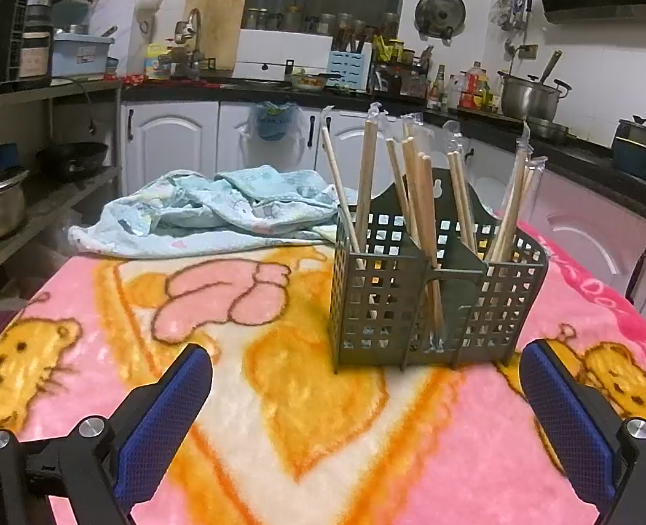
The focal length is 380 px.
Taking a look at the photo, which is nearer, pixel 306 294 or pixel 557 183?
pixel 306 294

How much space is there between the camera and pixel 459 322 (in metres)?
0.303

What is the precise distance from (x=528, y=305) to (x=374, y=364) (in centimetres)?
14.8

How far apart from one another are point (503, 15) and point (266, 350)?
7.054ft

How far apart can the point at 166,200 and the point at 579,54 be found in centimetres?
161.0

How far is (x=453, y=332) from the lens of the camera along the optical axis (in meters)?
0.309

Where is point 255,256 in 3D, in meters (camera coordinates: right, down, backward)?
(-0.087, -0.008, -0.485)

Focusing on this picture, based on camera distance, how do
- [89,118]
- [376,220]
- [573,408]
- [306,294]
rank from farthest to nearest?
[89,118] → [306,294] → [376,220] → [573,408]

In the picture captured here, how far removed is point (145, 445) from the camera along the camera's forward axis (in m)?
0.072

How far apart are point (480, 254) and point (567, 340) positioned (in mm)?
157

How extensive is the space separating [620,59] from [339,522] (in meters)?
1.576

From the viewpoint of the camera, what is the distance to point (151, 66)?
1628mm

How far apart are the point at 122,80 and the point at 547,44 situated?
6.102 ft

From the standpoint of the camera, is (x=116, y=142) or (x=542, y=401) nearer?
(x=542, y=401)

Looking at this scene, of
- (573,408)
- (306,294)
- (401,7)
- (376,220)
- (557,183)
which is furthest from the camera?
(401,7)

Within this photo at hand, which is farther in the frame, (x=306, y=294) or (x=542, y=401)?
(x=306, y=294)

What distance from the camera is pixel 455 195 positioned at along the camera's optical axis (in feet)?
1.049

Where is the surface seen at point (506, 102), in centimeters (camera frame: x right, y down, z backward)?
(66.4, -58.7, -118.6)

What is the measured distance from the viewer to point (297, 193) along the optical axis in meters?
0.554

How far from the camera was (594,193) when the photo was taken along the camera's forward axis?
0.601 m

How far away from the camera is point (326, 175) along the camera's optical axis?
155.5cm

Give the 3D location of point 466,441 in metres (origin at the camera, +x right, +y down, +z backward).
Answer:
(0.103, 0.134, -0.245)

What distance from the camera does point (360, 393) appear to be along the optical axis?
0.944ft
